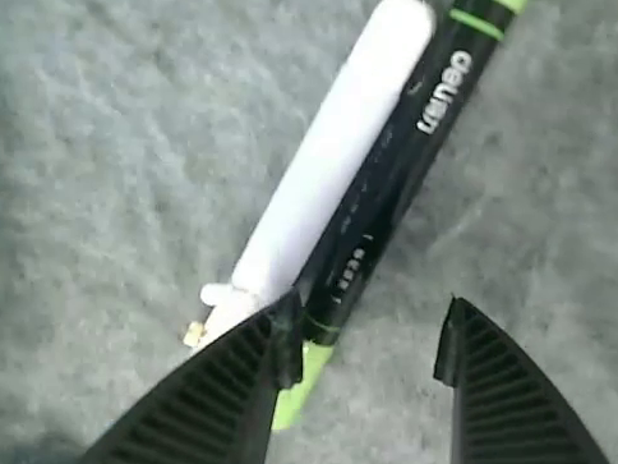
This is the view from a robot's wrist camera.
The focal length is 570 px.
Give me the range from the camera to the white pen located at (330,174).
0.112 m

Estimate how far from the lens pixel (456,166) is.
0.117 m

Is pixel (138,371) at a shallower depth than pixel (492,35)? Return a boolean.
false

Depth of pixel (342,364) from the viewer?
0.134 m

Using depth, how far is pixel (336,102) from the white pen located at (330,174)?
0.014 m

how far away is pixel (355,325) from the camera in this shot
0.131 m

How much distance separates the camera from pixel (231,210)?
0.123 m

